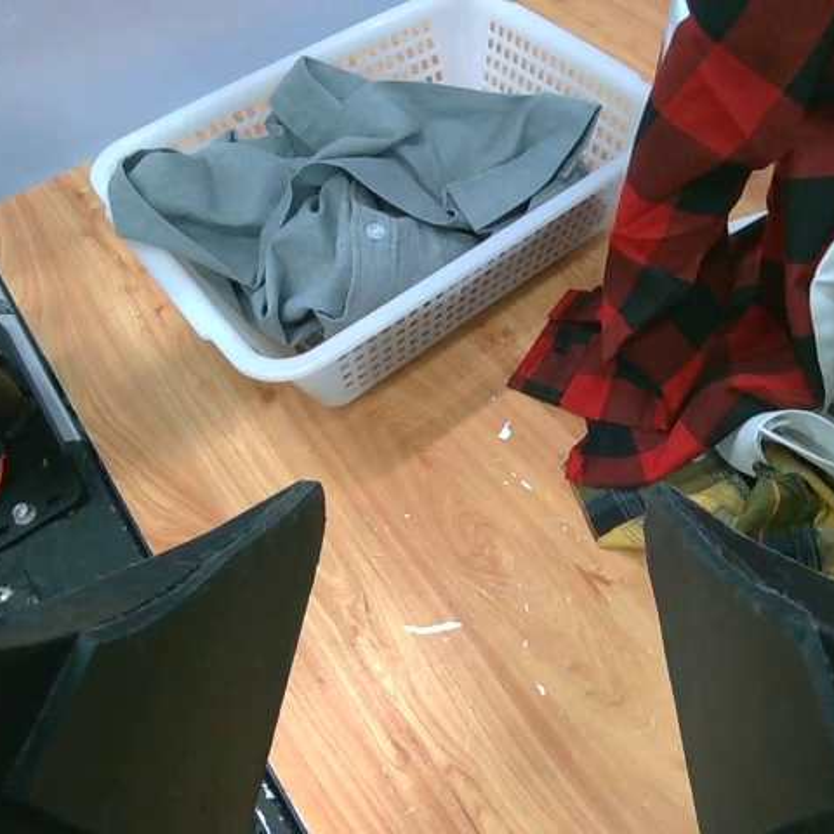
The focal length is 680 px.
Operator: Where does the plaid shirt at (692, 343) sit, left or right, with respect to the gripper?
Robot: Right.
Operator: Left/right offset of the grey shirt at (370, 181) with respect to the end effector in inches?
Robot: Roughly 3.3 inches left for the grey shirt at (370, 181).
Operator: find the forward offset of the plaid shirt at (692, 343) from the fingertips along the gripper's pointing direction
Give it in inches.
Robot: 8.8 inches or so.
